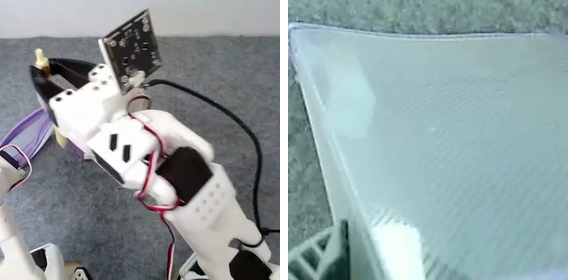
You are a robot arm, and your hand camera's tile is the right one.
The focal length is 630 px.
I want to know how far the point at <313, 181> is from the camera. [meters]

0.260

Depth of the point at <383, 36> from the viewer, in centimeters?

27.1

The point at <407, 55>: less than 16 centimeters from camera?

No.

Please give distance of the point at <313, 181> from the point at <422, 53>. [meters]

0.070

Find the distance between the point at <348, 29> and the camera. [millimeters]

270

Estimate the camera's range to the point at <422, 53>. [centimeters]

25.3

